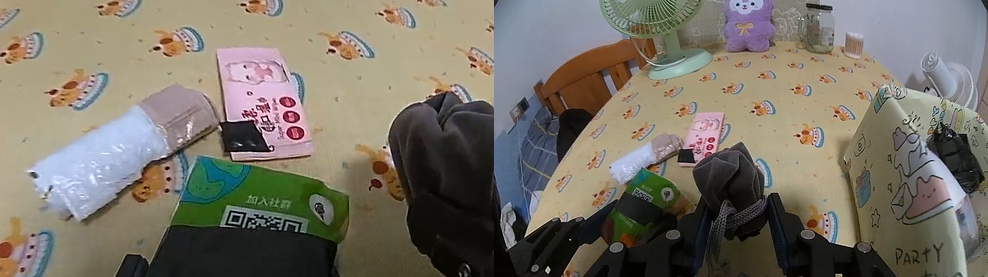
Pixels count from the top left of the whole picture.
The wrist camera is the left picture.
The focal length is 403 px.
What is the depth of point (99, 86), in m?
0.23
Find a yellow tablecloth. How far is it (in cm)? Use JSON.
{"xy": [285, 19], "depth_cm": 29.4}
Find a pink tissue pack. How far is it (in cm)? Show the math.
Location: (262, 111)
Endpoints: (223, 107), (299, 98)
Apparent size = √((299 − 223)² + (107 − 98)²) = 77 px
Physical size ≈ 4.1 cm
Distance from the camera = focal length × physical size ÷ apparent size = 403 × 4.1 ÷ 77 = 21.5 cm
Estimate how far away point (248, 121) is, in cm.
19.7
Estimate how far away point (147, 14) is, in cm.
29.7
